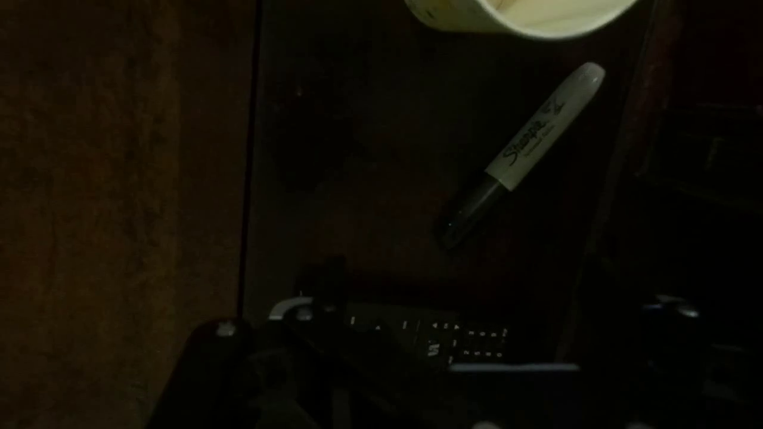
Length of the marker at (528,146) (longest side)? 13.4 centimetres.
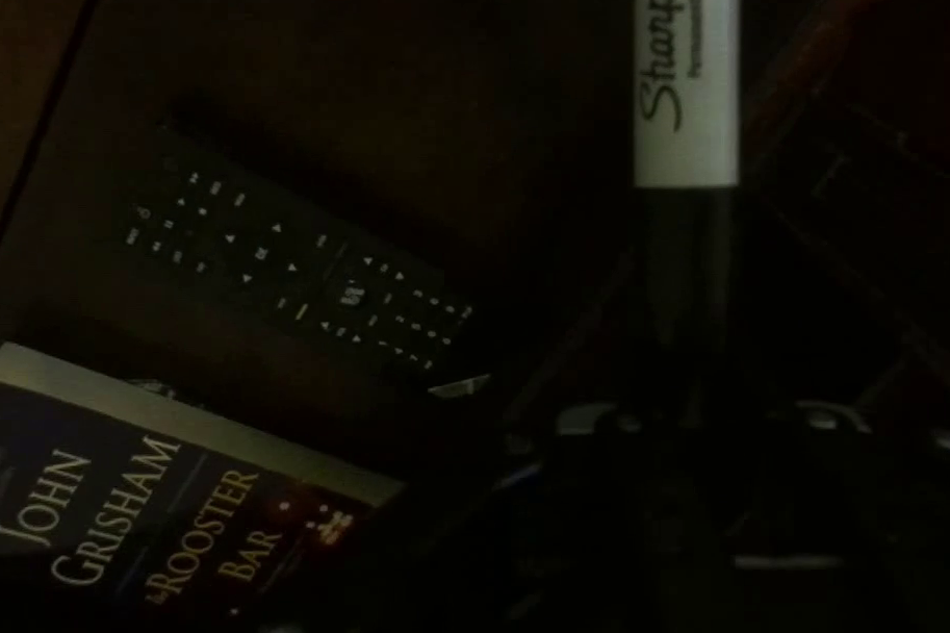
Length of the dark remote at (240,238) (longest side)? 13.5 centimetres.
